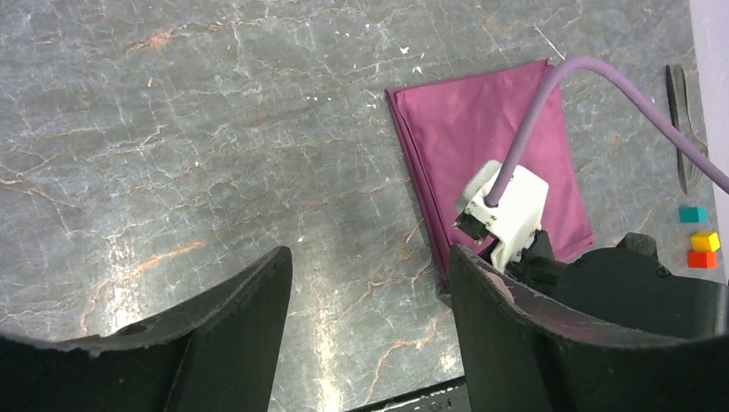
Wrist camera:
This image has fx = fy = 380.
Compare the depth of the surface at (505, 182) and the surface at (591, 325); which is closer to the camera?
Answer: The surface at (591, 325) is nearer.
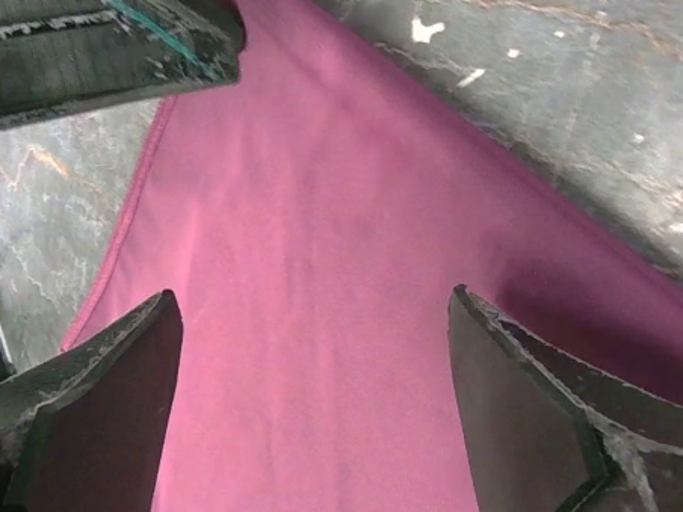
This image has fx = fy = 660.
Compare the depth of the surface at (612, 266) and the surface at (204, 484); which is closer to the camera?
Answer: The surface at (612, 266) is nearer.
